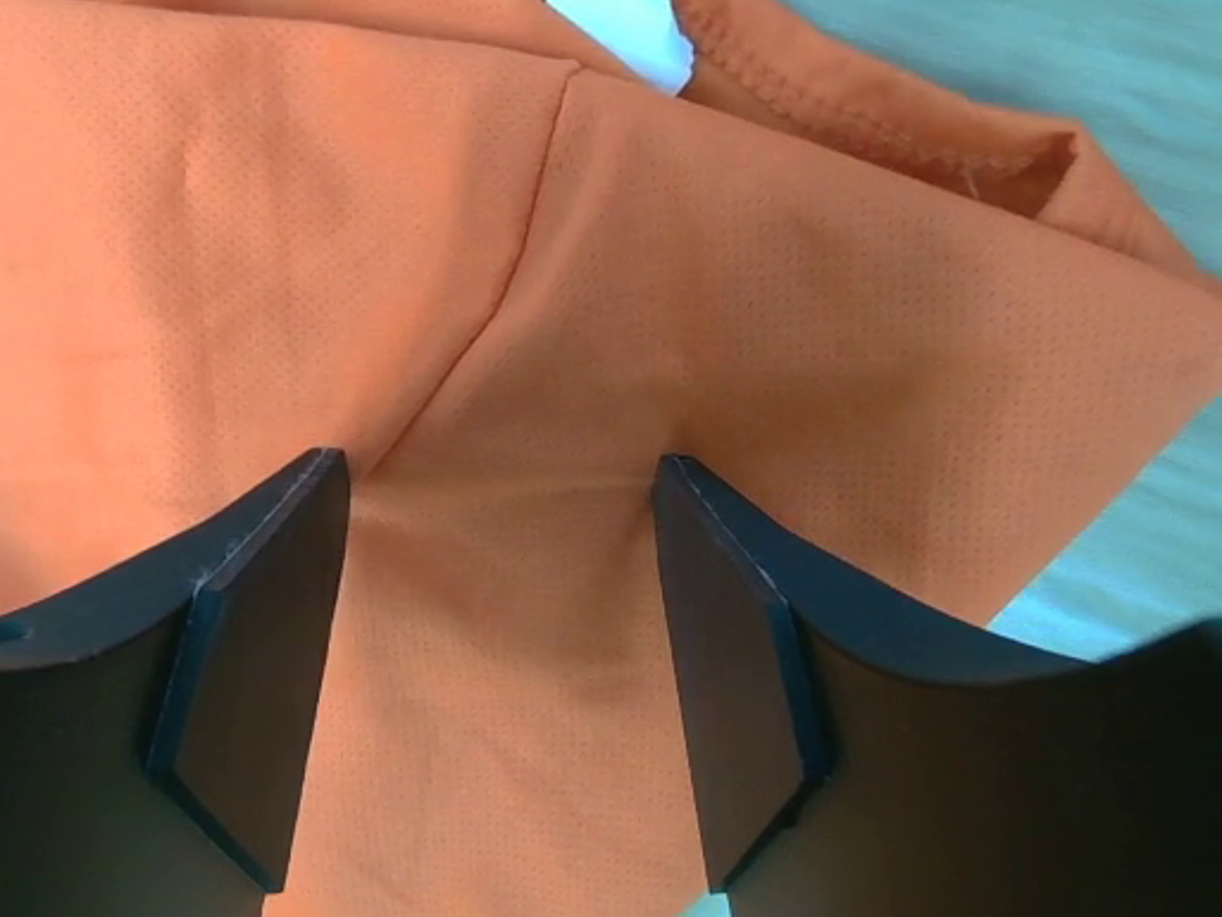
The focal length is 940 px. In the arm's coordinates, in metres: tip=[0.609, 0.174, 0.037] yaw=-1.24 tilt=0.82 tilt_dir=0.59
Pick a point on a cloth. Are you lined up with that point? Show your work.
Cloth: pixel (220, 163)
Where the gripper would land if it went straight down: (496, 470)
Offset right in the image: about -0.044 m
Offset up in the image: about 0.049 m
Image right, in the arm's axes = (cos(yaw), sin(yaw)) = (cos(-1.24), sin(-1.24)) = (0.325, -0.946)
Image up, in the arm's axes = (-sin(yaw), cos(yaw)) = (0.946, 0.325)
Move = offset right * image right + offset up * image up = -0.044 * (0.325, -0.946) + 0.049 * (0.946, 0.325) = (0.032, 0.058) m
New position = tip + move = (0.609, 0.174) + (0.032, 0.058) = (0.641, 0.232) m
Length of the move = sqrt(0.032^2 + 0.058^2) = 0.066 m
Lined up (within 0.02 m)? 0.066 >= 0.02, so no
